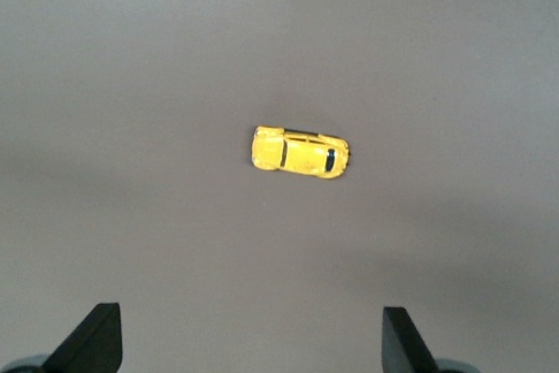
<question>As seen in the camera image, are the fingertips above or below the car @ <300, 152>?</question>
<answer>below</answer>
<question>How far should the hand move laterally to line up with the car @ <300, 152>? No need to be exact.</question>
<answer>right: 3 centimeters</answer>
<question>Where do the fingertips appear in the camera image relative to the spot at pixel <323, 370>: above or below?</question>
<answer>above</answer>
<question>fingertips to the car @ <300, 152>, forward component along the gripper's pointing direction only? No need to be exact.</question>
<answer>31 centimeters</answer>
